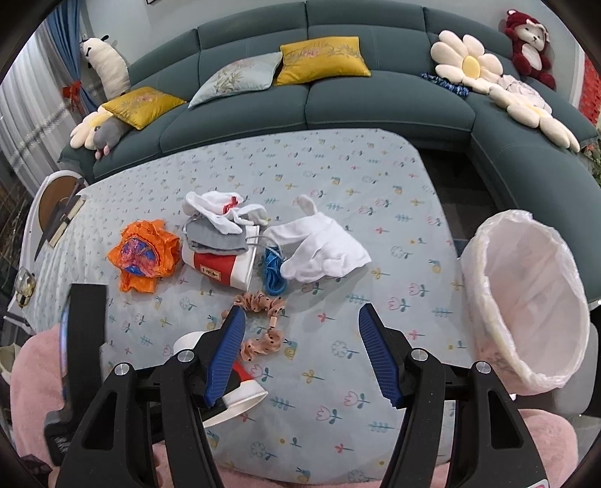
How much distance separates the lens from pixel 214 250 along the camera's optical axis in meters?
0.238

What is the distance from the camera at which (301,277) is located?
233 mm

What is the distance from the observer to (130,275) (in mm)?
278

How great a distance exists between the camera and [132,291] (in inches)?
11.40

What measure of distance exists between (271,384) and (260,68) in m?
1.178

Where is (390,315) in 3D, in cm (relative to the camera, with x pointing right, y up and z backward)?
(9.2, -6.5, -22.3)

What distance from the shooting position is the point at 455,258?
0.244 m

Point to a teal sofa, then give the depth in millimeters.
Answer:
(376, 101), 688 millimeters

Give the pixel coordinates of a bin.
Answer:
(526,300)

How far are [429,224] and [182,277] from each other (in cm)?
34.4

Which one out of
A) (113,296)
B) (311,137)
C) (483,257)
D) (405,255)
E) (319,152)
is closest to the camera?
(483,257)

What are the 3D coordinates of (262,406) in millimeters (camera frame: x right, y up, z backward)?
(-38, -149, -189)

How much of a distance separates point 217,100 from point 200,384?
114.2 cm

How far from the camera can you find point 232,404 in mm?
157

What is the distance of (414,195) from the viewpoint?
12.29 inches

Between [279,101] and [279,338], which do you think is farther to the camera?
[279,101]

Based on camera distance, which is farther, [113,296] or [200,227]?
[113,296]

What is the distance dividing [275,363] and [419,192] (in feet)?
1.001

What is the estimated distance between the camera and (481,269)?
19.5cm
